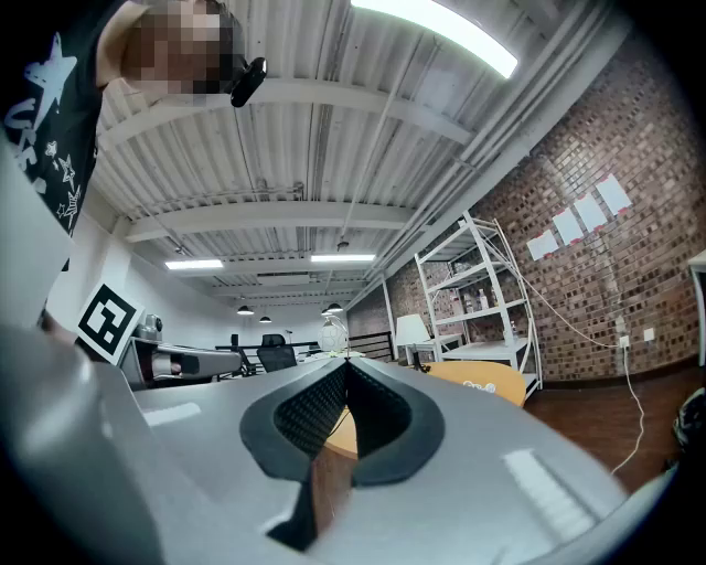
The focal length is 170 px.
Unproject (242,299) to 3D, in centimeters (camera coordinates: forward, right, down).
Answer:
(470.4, -354.9, 73.3)

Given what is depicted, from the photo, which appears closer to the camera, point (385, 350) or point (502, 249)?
point (502, 249)

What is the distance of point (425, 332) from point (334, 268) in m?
2.993

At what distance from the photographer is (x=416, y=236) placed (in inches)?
114.56

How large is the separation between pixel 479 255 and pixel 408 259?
1.501 metres

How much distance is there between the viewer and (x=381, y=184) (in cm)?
204.5

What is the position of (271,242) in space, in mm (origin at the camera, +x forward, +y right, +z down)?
(2889, -1519, -647)

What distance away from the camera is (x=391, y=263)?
3.831 metres

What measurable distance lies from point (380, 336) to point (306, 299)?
2.575 meters

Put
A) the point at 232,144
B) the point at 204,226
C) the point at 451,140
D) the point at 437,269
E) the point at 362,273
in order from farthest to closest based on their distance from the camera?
the point at 362,273 → the point at 437,269 → the point at 204,226 → the point at 451,140 → the point at 232,144

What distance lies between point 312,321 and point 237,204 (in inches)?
154.61

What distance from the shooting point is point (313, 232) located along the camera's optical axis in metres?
2.824

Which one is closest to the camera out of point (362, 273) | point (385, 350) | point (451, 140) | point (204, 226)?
point (451, 140)

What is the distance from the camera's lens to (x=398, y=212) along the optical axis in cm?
242.5

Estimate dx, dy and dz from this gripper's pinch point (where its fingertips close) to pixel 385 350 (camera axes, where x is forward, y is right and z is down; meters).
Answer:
(3.731, 0.803, 1.759)

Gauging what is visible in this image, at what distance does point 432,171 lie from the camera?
1.858 metres

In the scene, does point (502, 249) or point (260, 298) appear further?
point (260, 298)

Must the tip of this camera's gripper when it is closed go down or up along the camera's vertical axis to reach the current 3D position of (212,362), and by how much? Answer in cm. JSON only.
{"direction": "down", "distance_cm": 4.7}

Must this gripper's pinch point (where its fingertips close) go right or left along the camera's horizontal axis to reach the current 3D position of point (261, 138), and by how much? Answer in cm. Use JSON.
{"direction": "left", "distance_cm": 88.7}

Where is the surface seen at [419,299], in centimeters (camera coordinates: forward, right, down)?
(287.3, 120.9, 41.5)

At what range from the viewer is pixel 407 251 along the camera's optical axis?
319.6cm

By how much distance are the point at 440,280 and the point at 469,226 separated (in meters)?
1.221

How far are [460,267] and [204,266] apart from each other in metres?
3.830

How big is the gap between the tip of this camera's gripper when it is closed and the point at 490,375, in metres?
0.821

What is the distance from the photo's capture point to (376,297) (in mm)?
4692

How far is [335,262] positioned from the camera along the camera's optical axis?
3670 millimetres
